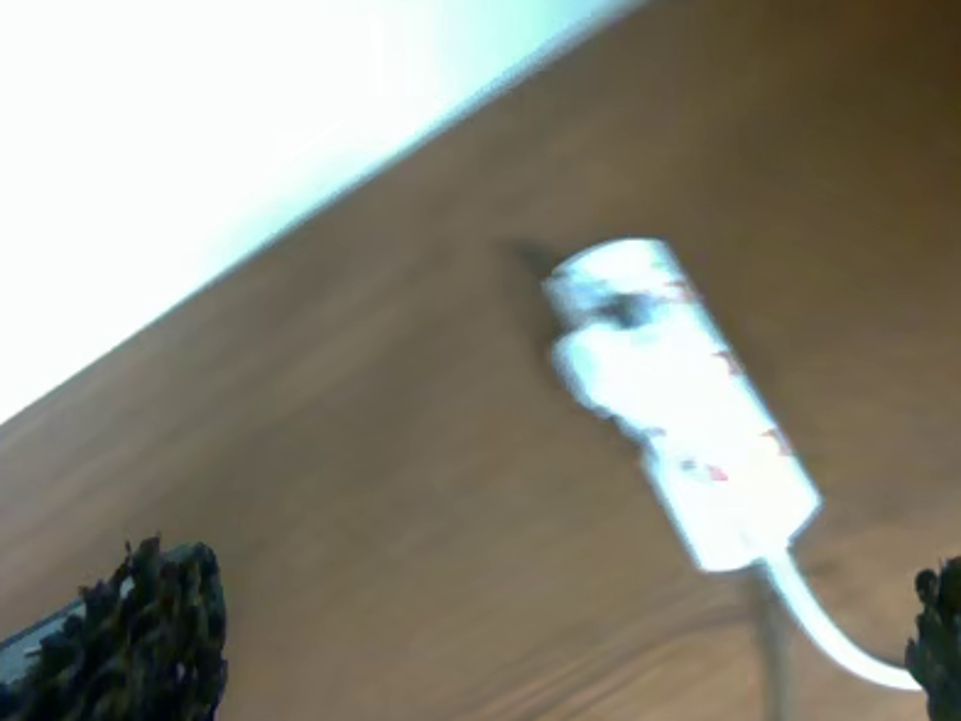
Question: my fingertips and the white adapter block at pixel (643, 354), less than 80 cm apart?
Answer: yes

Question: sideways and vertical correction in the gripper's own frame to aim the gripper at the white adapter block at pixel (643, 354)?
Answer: right by 3.1 cm and down by 14.0 cm

